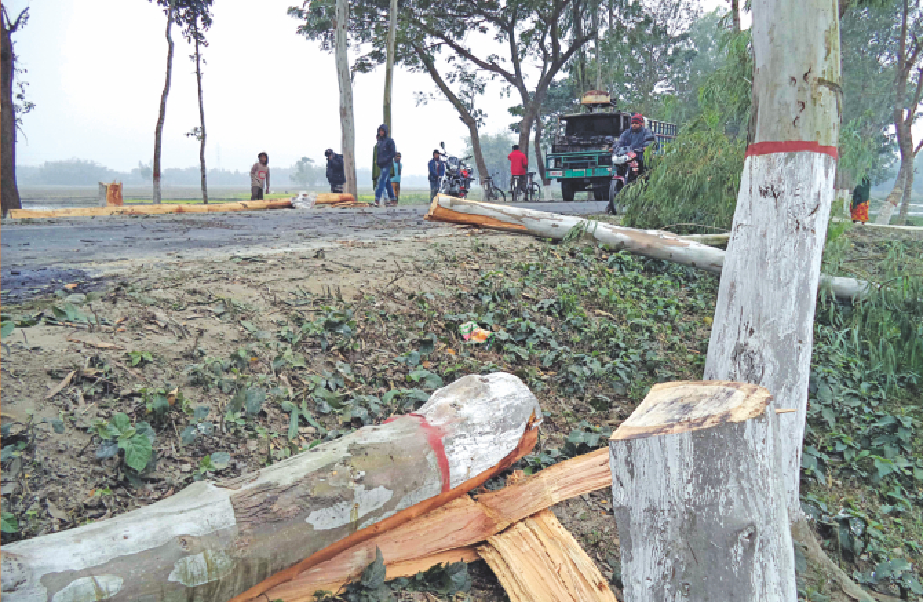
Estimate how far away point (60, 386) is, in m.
2.63
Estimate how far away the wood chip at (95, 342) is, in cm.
298.9
